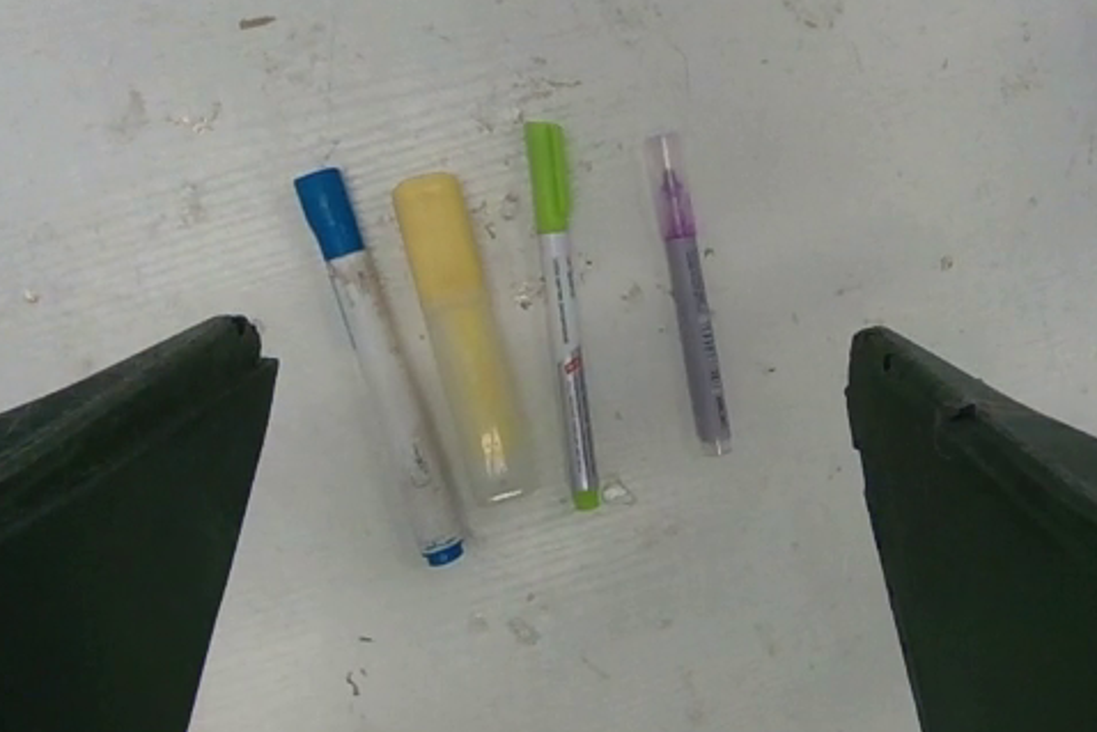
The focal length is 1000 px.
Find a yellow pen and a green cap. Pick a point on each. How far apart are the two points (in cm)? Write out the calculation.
Yellow pen: at (432, 214), depth: about 34.5 cm
Green cap: at (540, 134), depth: about 36.0 cm
Gap across the image: about 4.7 cm
Depth gap = 36.0 - 34.5 = 1.5 cm
Distance = sqrt(gap across the image^2 + depth gap^2) = sqrt(4.7^2 + 1.5^2) = 4.9 cm
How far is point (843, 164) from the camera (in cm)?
38.1
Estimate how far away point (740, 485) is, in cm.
37.1
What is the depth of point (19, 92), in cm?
34.6
